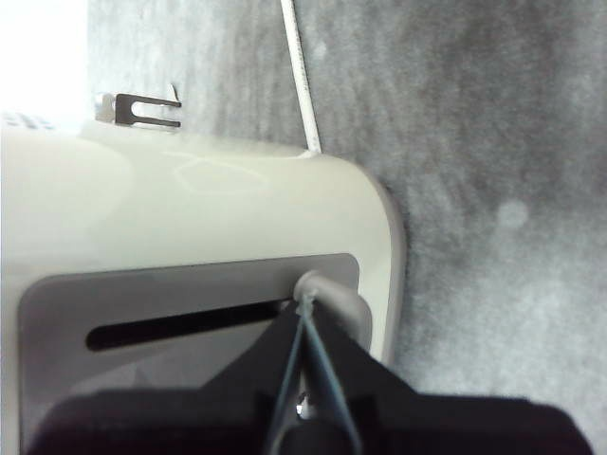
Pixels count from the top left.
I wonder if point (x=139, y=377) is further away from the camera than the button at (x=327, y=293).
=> no
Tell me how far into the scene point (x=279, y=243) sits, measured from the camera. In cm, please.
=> Approximately 14.4 cm.
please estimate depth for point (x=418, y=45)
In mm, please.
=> Maybe 197 mm.
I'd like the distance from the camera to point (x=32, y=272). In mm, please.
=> 101 mm from the camera.
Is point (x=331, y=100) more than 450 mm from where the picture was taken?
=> no
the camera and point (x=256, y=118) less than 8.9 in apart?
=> no
